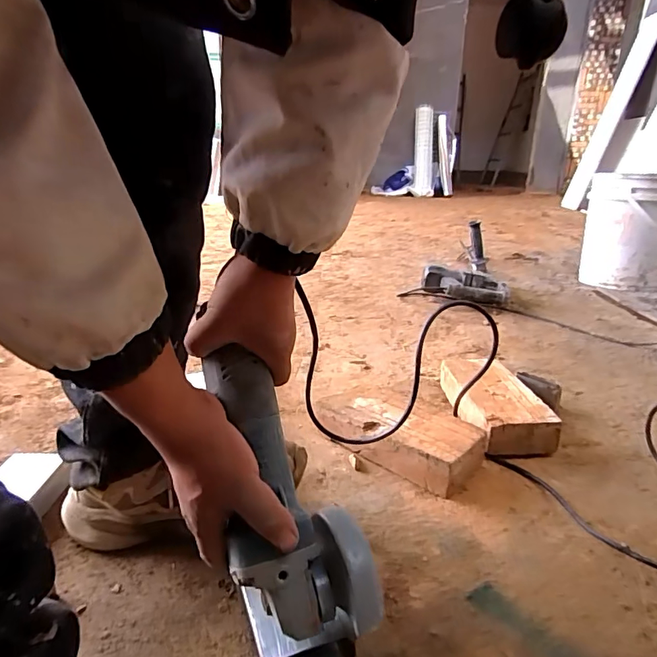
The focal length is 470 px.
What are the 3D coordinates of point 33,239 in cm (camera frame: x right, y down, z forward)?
(-15.1, -4.6, 23.9)

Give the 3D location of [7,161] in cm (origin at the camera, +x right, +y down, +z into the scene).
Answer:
(-15.4, -8.0, 22.3)

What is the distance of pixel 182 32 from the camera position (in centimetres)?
36.5

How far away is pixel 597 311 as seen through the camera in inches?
57.97

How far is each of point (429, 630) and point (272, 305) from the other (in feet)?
1.126

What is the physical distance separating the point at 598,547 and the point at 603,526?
0.051m

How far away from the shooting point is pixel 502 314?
1.321m

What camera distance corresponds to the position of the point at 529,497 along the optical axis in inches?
25.12

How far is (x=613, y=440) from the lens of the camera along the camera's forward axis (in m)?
0.762

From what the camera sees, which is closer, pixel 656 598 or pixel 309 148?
pixel 309 148

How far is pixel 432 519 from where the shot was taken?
0.577 metres

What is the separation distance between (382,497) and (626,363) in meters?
0.808

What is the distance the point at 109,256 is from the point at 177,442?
0.441 feet

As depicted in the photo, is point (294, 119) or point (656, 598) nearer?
point (294, 119)

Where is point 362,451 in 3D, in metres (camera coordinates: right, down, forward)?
(0.050, 0.182, 0.691)

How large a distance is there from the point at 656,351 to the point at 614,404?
1.153 feet

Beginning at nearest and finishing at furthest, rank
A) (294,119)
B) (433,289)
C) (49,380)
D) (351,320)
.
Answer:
(294,119)
(49,380)
(351,320)
(433,289)

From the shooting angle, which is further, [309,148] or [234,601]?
[234,601]

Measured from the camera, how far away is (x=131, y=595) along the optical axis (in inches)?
18.40

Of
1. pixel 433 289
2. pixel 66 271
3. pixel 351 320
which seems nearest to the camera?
pixel 66 271

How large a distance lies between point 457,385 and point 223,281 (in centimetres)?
57.6

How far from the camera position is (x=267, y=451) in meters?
0.371

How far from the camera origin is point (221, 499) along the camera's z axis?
331mm
